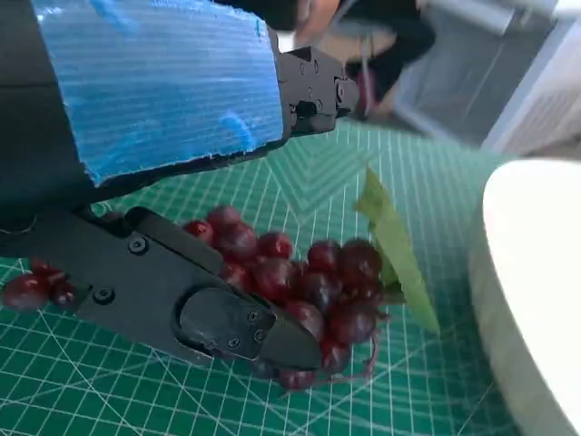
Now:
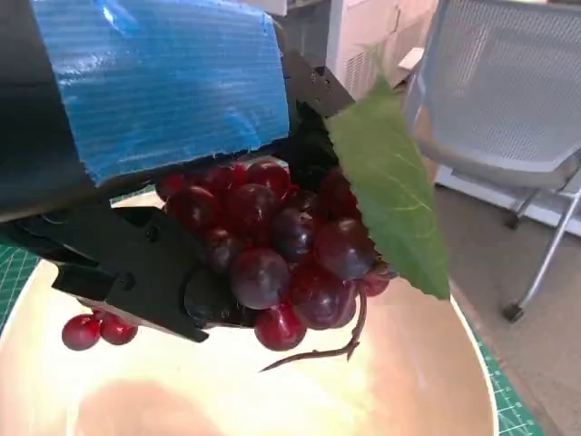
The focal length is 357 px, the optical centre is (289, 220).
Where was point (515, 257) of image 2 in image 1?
out of view
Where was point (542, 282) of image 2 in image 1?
out of view
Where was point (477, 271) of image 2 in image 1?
out of view
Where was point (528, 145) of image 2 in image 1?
out of view
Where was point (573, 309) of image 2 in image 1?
out of view
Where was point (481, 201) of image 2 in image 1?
out of view
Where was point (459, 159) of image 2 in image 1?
out of view
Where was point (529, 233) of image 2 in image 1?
out of view
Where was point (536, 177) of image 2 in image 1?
out of view
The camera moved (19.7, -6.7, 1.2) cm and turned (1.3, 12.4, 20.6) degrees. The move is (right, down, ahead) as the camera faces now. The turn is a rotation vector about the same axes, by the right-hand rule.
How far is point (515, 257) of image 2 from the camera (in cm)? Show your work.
Same point in image 1: out of view, so can't triangulate
Estimated depth ≈ 141.6 cm
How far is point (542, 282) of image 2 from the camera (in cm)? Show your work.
Same point in image 1: out of view, so can't triangulate
Estimated depth ≈ 132.0 cm
